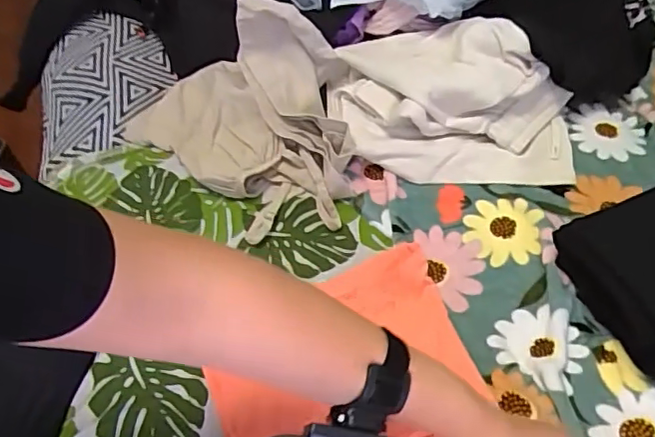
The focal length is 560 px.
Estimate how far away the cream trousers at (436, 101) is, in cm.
74.9
